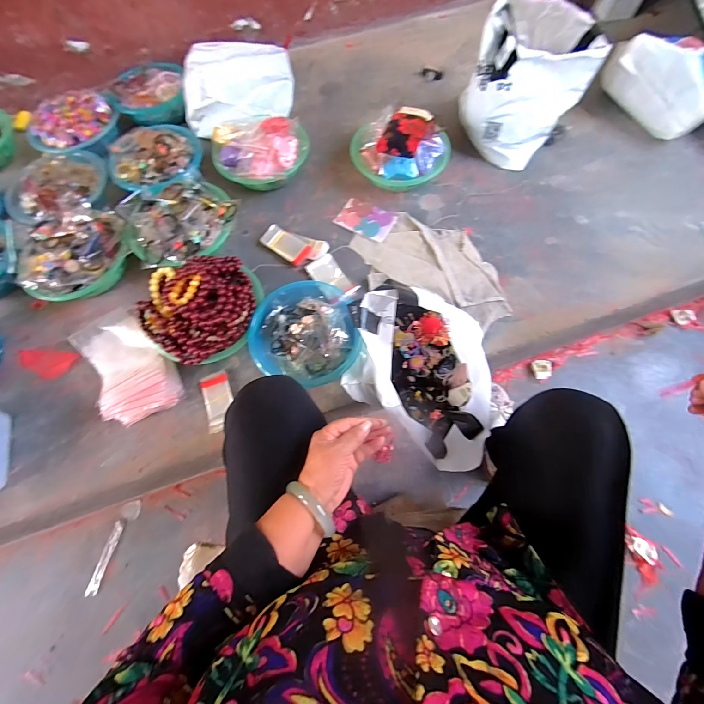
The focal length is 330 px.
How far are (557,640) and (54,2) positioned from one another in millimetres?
1575

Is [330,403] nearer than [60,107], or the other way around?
[330,403]

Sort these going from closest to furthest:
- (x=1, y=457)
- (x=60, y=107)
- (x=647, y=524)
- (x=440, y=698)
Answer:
1. (x=440, y=698)
2. (x=1, y=457)
3. (x=647, y=524)
4. (x=60, y=107)

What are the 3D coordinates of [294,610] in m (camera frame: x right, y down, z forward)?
(-0.043, 0.194, 0.251)

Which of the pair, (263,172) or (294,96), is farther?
(294,96)

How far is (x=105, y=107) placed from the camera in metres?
0.870

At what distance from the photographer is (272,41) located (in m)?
1.087

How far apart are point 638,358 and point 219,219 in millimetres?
1156

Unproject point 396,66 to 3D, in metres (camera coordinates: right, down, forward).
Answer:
(0.143, -0.923, 1.081)

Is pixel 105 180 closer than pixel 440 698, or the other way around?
pixel 440 698

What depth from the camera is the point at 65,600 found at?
767 millimetres

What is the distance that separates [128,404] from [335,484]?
0.497 metres

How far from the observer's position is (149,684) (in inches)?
10.07

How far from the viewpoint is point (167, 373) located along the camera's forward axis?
688mm

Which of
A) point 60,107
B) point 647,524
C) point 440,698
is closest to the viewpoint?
point 440,698

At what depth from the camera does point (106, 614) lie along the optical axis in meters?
0.745

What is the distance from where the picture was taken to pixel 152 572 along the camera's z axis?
2.543 ft

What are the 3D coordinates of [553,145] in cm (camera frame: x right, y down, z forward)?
(56.8, -58.3, 94.4)

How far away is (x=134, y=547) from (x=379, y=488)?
1.972 feet

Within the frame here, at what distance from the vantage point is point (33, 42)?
2.965 feet

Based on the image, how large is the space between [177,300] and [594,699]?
69.9cm

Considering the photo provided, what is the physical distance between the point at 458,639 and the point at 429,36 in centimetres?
171.3

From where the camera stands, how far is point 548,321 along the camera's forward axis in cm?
76.2
